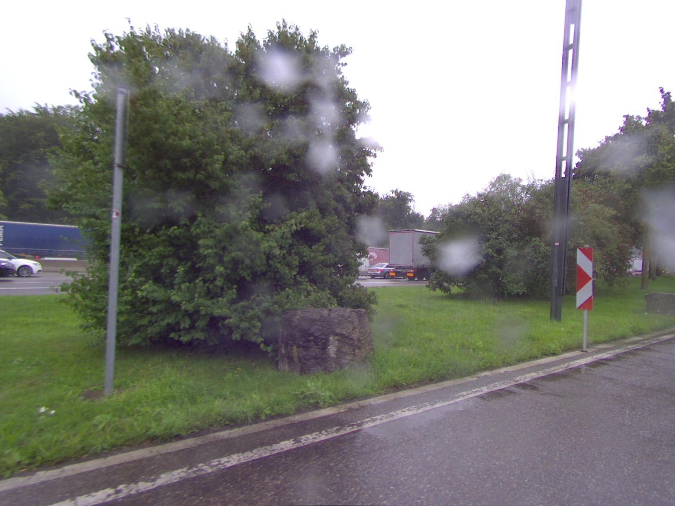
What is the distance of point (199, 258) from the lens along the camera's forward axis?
19.1ft

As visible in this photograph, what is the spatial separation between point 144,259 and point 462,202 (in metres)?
12.9

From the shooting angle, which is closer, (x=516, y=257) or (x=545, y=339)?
(x=545, y=339)

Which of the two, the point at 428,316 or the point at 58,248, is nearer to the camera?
the point at 428,316

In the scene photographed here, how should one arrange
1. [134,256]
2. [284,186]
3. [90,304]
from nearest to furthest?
[90,304]
[134,256]
[284,186]

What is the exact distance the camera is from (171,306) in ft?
18.2

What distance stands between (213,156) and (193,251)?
4.82 ft

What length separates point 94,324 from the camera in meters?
5.29

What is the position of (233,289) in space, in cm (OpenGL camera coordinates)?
(-147, -51, -588)

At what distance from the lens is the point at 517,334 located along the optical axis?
23.9 ft

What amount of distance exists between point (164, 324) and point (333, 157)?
351cm

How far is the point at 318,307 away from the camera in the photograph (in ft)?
18.2

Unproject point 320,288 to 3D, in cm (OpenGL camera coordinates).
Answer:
(-25, -51, -622)

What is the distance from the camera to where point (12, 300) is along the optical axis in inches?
449

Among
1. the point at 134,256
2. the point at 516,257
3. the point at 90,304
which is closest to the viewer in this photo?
the point at 90,304

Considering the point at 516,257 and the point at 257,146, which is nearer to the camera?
the point at 257,146

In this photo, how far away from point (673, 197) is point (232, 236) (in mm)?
18691

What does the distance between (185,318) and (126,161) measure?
79.8 inches

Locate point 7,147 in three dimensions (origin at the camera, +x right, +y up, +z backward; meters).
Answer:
(-59.84, 18.43, -75.29)

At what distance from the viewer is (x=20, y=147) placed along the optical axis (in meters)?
76.3

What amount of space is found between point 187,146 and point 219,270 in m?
1.48

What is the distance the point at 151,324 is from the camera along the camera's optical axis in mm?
5440

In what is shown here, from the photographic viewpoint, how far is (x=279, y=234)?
227 inches
